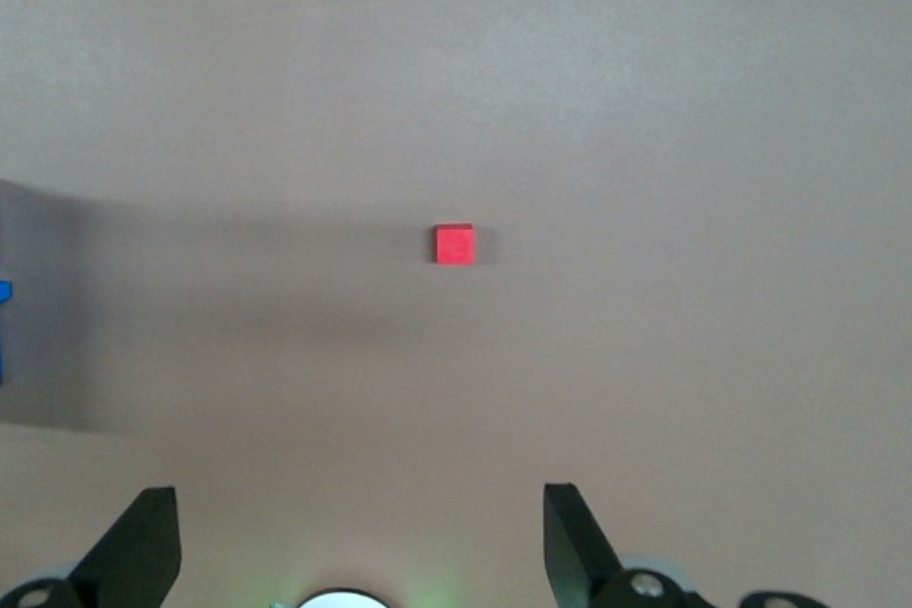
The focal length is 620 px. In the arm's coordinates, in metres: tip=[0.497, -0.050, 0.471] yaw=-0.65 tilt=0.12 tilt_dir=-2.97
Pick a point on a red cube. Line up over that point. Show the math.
Red cube: at (454, 238)
Spot straight below the gripper: (427, 230)
Offset right in the image ≈ 0.027 m
Offset up in the image ≈ -0.002 m
Image right, in the arm's axes = (cos(yaw), sin(yaw)) = (cos(-0.65), sin(-0.65)) = (0.796, -0.605)
Image up, in the arm's axes = (-sin(yaw), cos(yaw)) = (0.605, 0.796)
Move = offset right × image right + offset up × image up = 0.027 × (0.796, -0.605) + (-0.002) × (0.605, 0.796) = (0.020, -0.018) m
New position = tip + move = (0.497, -0.050) + (0.020, -0.018) = (0.517, -0.068) m
Distance to move = √(0.020² + (-0.018)²) = 0.027 m
Lined up before moving (within 0.02 m)? 0.027 ≥ 0.02, so no
